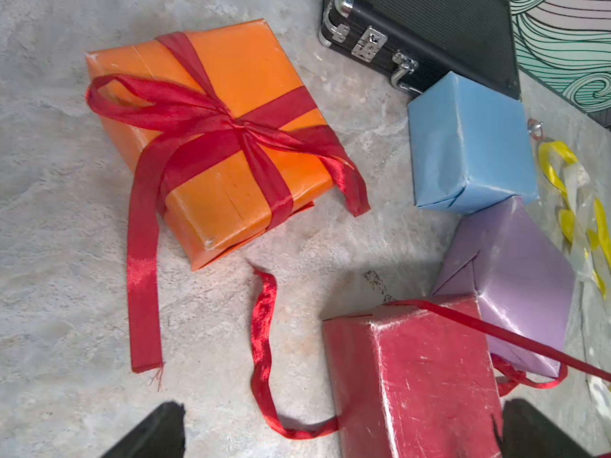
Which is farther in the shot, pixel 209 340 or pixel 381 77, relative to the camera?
pixel 381 77

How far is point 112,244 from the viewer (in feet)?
0.86

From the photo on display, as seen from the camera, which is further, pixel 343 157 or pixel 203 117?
pixel 343 157

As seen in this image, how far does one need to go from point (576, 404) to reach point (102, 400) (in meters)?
0.57

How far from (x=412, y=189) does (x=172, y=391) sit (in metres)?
0.32

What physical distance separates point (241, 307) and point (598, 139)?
0.82 metres

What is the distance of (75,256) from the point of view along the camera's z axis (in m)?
0.25

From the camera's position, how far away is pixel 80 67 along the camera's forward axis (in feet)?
0.94

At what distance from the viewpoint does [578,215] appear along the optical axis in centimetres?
50.7

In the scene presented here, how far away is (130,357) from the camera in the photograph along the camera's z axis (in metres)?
0.25

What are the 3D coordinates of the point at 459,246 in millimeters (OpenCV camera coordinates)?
(186, 20, 367)

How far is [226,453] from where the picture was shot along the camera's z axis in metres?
0.26

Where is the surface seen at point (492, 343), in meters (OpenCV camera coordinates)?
(0.211, 0.121, 0.339)

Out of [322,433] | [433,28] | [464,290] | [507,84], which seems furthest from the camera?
[507,84]

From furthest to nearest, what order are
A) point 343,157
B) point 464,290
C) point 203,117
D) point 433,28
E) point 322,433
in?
1. point 433,28
2. point 464,290
3. point 322,433
4. point 343,157
5. point 203,117

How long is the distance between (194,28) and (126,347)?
10.94 inches

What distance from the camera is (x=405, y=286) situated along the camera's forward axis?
35.5 centimetres

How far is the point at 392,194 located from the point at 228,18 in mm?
251

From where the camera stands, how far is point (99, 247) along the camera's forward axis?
0.853 ft

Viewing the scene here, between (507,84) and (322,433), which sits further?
(507,84)

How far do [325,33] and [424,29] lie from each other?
0.386 feet

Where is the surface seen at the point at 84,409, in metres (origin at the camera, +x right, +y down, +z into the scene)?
(-0.146, 0.114, 0.235)

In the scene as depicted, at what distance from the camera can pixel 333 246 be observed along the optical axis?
1.093 ft
